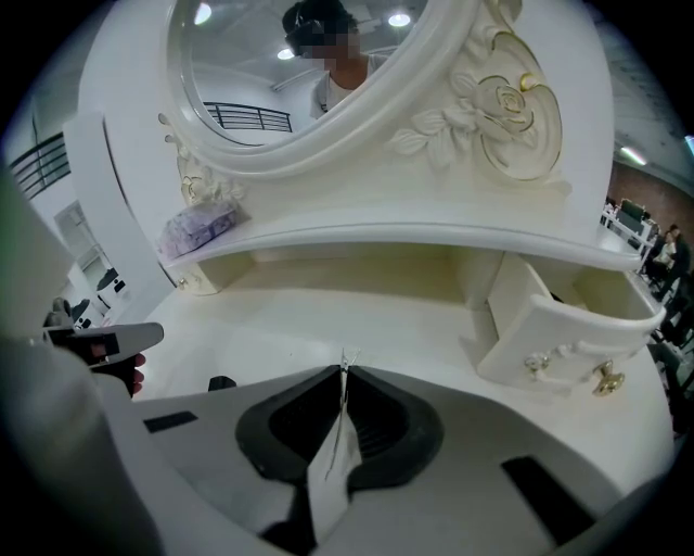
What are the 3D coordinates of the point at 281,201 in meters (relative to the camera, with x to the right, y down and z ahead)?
(-0.102, -0.129, 0.229)

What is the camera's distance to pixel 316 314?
17.7 cm

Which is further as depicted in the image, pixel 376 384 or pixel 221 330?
pixel 221 330

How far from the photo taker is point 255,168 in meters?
0.188

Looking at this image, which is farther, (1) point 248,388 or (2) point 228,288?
(2) point 228,288

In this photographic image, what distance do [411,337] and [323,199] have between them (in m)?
0.200

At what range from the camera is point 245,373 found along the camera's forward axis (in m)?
0.131

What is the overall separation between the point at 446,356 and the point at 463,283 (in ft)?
0.261

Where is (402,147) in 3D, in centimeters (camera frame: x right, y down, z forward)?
(6.1, -15.1, 14.4)

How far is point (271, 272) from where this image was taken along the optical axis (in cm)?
27.5

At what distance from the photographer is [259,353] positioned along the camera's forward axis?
0.147 metres

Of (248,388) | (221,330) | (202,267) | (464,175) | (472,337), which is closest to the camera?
(248,388)

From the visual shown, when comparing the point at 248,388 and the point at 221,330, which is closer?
the point at 248,388

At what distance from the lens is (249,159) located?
179 millimetres

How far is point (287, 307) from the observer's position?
0.194 m

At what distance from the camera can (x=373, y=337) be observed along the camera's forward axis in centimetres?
14.0

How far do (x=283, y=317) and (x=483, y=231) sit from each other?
0.645 feet

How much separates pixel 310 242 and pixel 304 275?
5.00 inches

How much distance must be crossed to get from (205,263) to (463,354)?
1.226 ft

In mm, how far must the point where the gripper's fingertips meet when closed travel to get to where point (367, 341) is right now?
40

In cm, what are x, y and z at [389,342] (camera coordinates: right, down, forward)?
(3.6, 4.9, 13.3)

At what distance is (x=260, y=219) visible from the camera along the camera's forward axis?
25.9 cm

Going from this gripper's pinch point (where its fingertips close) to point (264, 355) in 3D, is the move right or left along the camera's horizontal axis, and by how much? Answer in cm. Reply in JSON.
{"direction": "left", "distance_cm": 7.5}

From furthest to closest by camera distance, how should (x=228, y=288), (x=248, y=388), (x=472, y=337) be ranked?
(x=228, y=288) > (x=472, y=337) > (x=248, y=388)

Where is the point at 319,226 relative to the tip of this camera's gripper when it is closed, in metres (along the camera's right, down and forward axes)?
(-0.013, -0.096, 0.010)

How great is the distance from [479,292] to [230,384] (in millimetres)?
244

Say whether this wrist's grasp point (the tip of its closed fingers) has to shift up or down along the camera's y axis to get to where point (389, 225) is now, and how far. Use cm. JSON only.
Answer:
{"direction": "up", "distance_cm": 8.9}
